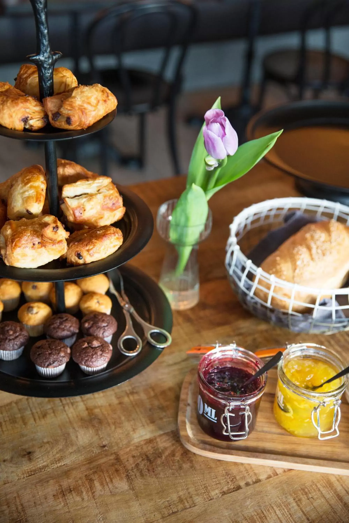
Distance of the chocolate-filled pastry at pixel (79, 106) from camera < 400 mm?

no

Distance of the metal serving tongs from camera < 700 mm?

no

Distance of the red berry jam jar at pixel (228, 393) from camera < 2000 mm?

yes

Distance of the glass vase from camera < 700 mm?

no

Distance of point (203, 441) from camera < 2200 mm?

yes

